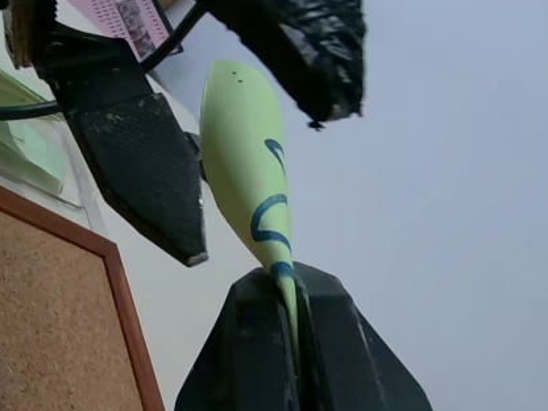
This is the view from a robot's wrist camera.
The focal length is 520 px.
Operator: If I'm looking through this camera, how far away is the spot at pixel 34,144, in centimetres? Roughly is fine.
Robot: 34 cm from the camera.
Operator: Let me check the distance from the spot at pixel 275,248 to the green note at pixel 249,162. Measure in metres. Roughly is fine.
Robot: Close to 0.02 m.
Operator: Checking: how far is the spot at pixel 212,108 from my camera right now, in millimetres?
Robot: About 109 mm.
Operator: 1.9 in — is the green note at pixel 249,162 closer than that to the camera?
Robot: no
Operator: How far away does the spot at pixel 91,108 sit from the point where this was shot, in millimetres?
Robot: The camera is 133 mm from the spot at pixel 91,108.
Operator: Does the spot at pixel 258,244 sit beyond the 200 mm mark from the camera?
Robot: no
